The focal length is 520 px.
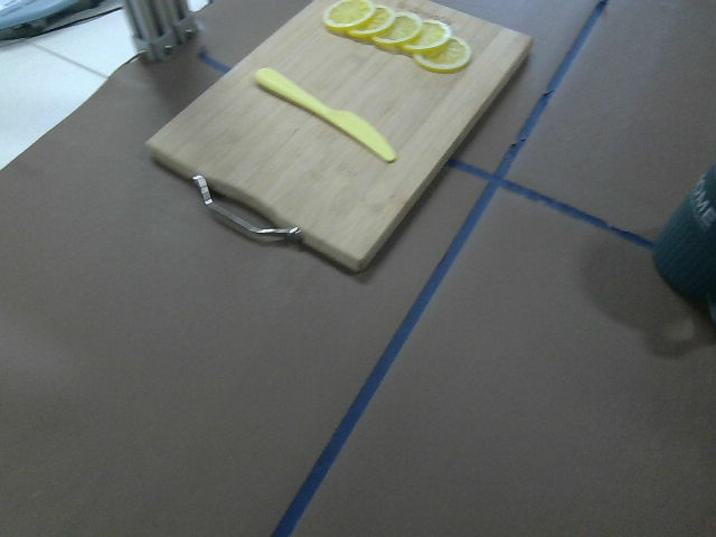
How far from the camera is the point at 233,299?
1.379 ft

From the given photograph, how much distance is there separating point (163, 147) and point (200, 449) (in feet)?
0.958

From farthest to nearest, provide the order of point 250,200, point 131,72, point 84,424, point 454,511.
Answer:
point 131,72, point 250,200, point 84,424, point 454,511

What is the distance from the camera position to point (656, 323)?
1.318 ft

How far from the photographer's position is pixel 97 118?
0.529 meters

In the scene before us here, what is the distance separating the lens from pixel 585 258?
0.432 m

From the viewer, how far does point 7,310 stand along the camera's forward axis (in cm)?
41.9

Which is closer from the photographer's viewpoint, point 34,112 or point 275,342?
point 275,342

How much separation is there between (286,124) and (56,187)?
22.2cm

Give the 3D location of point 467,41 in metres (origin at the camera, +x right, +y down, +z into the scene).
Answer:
(0.115, -0.244, 0.553)

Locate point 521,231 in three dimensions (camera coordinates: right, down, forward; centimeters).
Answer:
(14.0, -3.5, 44.8)

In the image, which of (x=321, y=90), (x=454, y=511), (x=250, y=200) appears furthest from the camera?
(x=321, y=90)

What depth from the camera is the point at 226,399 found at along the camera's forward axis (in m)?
0.376

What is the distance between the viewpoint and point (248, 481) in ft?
1.138

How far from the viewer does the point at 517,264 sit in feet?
1.414

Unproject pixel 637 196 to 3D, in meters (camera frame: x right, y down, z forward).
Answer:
(0.249, -0.067, 0.464)

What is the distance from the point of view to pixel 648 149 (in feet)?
1.616

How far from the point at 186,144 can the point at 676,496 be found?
48.8 centimetres

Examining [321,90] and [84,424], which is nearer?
[84,424]

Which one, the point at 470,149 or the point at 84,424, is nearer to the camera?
the point at 84,424

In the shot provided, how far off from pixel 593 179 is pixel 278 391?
33.6cm

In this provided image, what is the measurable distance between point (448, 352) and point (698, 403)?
0.180 meters

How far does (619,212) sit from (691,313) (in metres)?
0.104
